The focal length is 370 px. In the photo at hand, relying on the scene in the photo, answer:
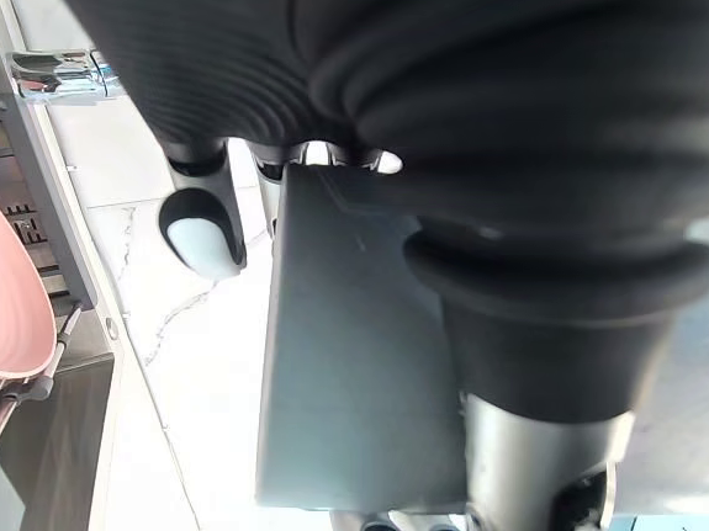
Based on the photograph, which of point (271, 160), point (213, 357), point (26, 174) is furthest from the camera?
point (213, 357)

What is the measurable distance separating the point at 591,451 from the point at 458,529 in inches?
1.70

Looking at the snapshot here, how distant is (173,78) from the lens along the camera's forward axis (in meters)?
0.069

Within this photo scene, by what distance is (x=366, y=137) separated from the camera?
6.6cm

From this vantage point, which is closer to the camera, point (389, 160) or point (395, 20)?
point (395, 20)

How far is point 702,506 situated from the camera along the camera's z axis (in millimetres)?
86

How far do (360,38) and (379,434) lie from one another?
2.91 inches

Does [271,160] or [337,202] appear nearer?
[337,202]

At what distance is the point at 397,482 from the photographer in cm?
8.0

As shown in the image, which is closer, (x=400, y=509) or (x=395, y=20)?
(x=395, y=20)

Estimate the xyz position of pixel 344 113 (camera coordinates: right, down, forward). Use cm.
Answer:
(-0.2, -2.7, 6.7)

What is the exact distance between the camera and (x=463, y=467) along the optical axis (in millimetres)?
78

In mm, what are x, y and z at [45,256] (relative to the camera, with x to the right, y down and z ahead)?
(-306, -8, 373)

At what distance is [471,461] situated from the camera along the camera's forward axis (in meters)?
0.070

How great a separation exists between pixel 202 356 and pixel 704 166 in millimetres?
685

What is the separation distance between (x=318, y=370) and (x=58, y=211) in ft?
1.378

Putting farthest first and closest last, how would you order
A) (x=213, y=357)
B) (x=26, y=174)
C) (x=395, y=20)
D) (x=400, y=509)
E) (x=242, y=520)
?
(x=242, y=520) → (x=213, y=357) → (x=26, y=174) → (x=400, y=509) → (x=395, y=20)

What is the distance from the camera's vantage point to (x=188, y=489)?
70.5cm

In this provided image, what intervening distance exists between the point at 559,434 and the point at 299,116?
0.075 m

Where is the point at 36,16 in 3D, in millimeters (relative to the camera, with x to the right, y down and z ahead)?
(-359, -280, 432)

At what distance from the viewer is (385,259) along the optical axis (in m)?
0.082

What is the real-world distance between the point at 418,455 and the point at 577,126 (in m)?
0.068

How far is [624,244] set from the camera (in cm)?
5.0
